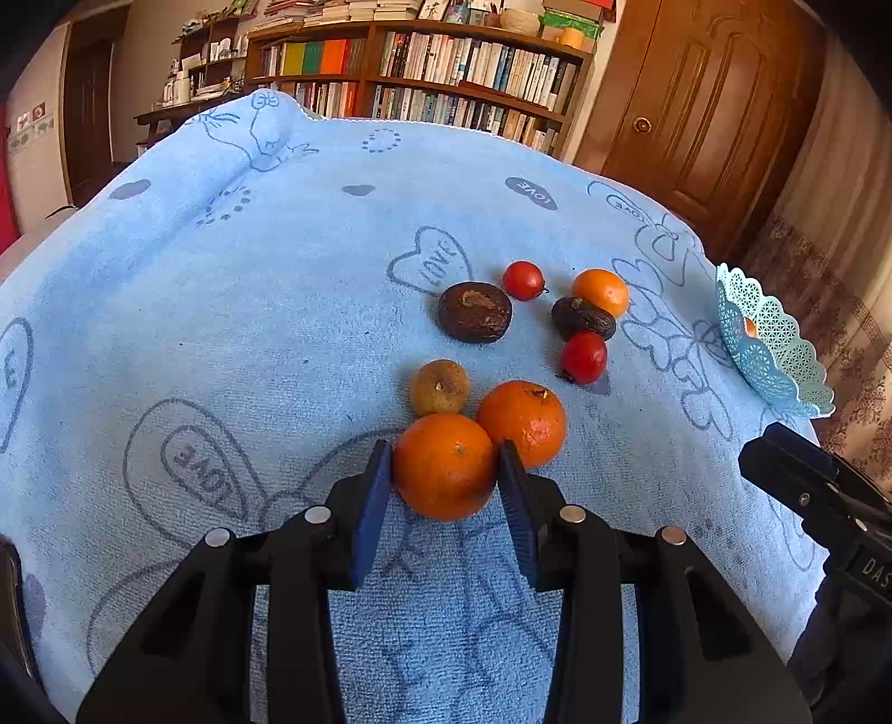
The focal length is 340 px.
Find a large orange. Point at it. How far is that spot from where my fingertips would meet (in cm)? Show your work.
Where the fingertips would meet: at (441, 454), depth ≈ 13.1 cm
Large orange: at (444, 456), depth ≈ 10.8 cm
Ahead = object depth − fingertip depth = 10.8 − 13.1 = -2.3 cm
Right of the fingertips ≈ 0.1 cm
Down from the fingertips ≈ -0.5 cm
Distance = √(ahead² + right² + down²) = √((-2.3)² + 0.1² + (-0.5)²) = 2.4 cm
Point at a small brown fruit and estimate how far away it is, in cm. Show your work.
Location: (441, 385)
Opposite edges: (409, 390), (470, 383)
Span in pixels = √((470 − 409)² + (390 − 383)²) = 61 px
Actual span ≈ 2.6 cm
Depth = focal length × actual span ÷ span in pixels = 340 × 2.6 ÷ 61 = 14.5 cm
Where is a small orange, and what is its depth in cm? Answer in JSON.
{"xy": [518, 411], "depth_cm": 12.8}
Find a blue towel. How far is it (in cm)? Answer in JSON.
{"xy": [215, 340], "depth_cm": 14.6}
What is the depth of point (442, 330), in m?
0.19
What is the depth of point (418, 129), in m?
0.40
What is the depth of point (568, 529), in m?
0.07
